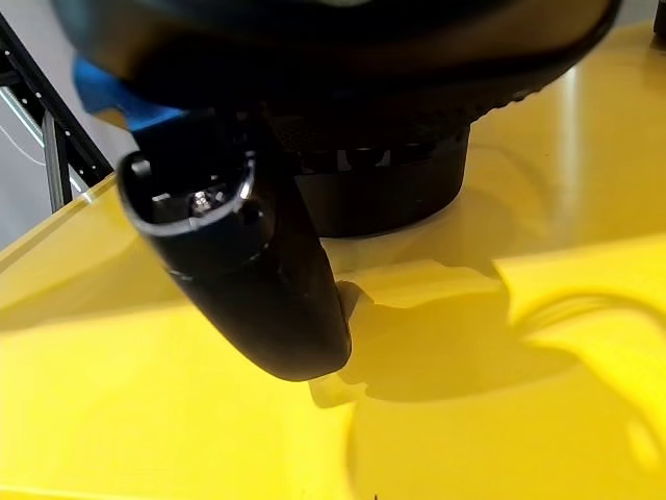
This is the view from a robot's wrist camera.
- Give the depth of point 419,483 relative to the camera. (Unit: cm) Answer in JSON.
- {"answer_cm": 7.4}
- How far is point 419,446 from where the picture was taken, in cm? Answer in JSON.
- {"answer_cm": 8.0}
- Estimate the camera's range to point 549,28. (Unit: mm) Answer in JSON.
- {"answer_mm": 50}
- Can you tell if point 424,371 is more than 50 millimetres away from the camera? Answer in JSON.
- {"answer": true}
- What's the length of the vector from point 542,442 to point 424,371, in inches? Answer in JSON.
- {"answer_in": 1.2}
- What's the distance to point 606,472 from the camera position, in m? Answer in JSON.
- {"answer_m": 0.066}
